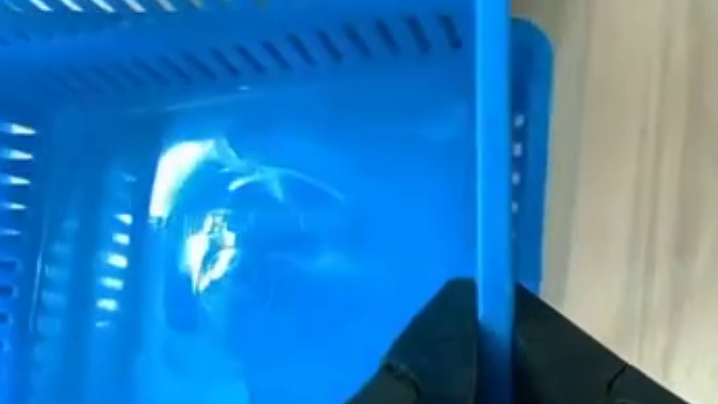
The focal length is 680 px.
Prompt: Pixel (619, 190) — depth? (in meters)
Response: It's about 0.244 m away.

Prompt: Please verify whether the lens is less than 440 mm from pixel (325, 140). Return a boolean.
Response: True

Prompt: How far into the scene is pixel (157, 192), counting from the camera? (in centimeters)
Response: It's roughly 19.6 cm from the lens.

